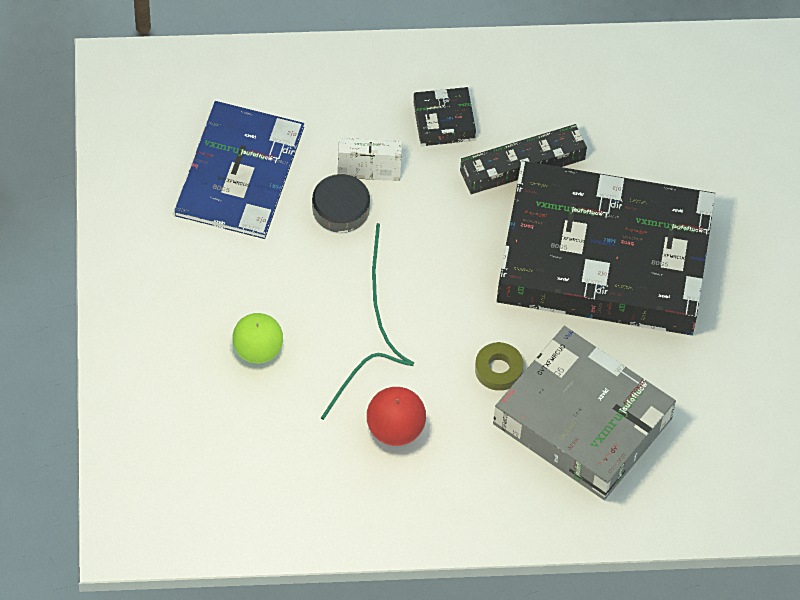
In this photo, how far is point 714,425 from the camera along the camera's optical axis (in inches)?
179.28

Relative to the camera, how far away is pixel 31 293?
218.22 inches

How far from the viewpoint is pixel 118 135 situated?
187.69 inches

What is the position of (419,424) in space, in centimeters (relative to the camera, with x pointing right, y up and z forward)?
(2.7, -17.4, 447.6)

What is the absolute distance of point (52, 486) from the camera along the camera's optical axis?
17.577ft

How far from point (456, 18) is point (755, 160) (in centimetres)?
120.3

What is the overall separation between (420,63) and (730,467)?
2.649 ft

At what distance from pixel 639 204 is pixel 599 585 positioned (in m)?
0.878

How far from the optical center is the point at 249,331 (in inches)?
178.41

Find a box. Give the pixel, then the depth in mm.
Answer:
[584,412], 4492 mm

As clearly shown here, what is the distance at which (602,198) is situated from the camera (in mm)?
4671

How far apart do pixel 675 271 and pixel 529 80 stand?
42.0 centimetres

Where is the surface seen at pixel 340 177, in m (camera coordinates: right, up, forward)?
(-0.087, 0.180, 4.701)

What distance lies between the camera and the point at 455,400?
456.1cm

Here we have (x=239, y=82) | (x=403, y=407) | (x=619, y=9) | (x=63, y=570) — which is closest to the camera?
(x=403, y=407)

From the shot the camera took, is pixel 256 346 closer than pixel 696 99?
Yes

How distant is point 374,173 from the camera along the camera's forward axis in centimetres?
472.7

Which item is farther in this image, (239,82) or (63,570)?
(63,570)
